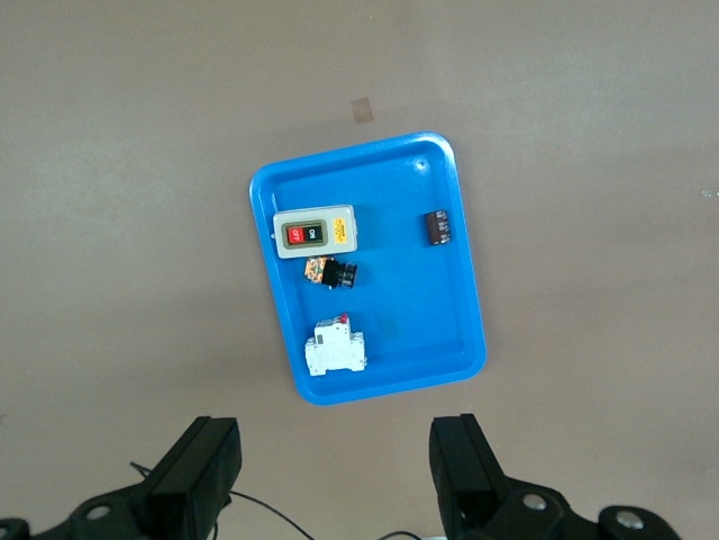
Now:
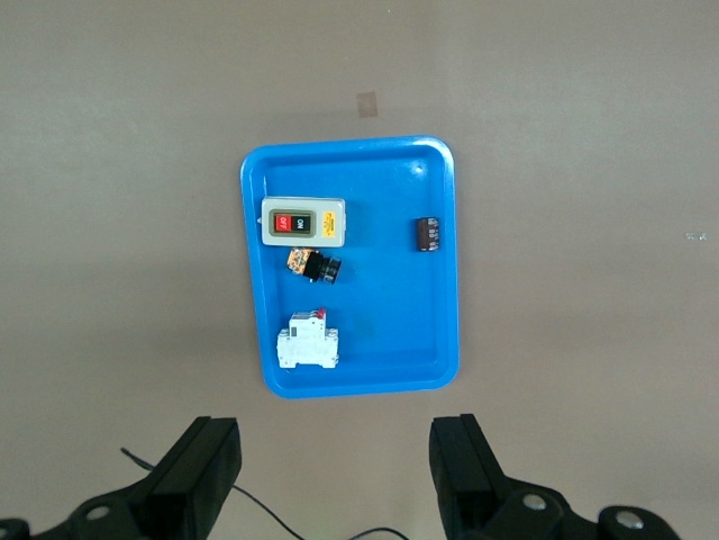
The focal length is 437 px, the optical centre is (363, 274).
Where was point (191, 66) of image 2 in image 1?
[191, 100]
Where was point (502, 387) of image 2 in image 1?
[534, 370]
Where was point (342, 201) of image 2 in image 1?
[349, 207]
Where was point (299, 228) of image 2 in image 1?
[312, 238]
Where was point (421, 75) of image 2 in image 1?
[411, 74]
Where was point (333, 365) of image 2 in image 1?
[362, 367]
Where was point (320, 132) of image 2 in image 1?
[320, 143]
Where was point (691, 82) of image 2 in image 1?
[684, 39]
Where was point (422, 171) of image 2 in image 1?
[425, 167]
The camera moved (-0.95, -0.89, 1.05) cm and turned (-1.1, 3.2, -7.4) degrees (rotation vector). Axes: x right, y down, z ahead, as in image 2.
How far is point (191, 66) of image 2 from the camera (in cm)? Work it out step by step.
In image 1: (191, 100)
Lens distortion: small
Corrected for the turn = (191, 100) rotated by (1.1, -3.2, 7.4) degrees = (186, 63)
Shift in x = 186 - 191 = -5 px, too small to triangulate
Estimated depth: about 53.7 cm
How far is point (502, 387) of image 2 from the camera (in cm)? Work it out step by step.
In image 1: (534, 370)
Lens distortion: small
Corrected for the turn = (534, 370) rotated by (1.1, -3.2, 7.4) degrees = (493, 379)
Shift in x = 493 - 502 = -9 px, too small to triangulate
Estimated depth: about 62.9 cm
